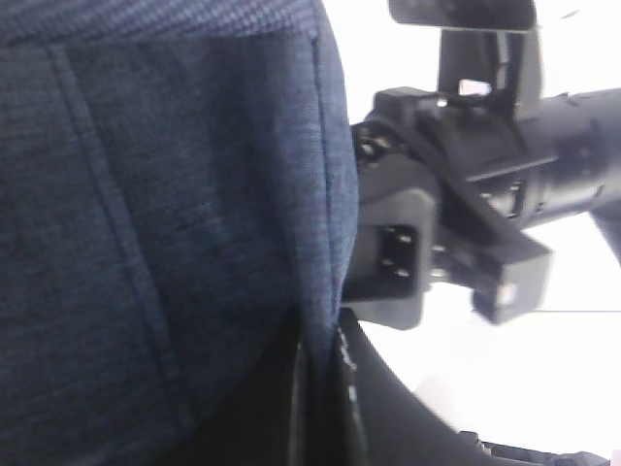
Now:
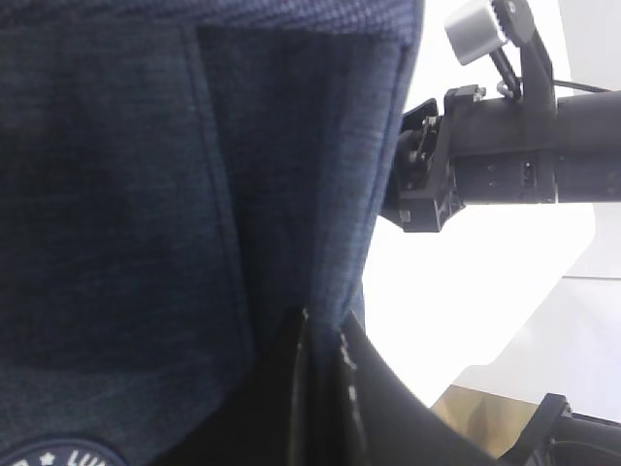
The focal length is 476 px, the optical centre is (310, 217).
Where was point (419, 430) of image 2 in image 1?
on the gripper
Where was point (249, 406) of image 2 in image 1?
on the gripper
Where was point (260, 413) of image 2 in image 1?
on the gripper
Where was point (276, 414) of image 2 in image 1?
on the gripper
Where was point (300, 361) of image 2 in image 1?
on the gripper
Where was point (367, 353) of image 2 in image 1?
on the gripper
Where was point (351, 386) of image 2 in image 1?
on the gripper
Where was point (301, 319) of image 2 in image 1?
on the gripper
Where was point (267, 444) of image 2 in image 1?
on the gripper
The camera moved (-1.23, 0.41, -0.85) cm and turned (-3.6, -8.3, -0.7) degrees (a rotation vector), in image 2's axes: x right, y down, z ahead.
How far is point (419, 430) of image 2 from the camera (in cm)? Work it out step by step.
Match in image 1: it moves with the camera, so can't triangulate
Estimated depth: about 6.9 cm
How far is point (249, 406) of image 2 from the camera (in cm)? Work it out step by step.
Match in image 1: it moves with the camera, so can't triangulate
Estimated depth: about 7.5 cm
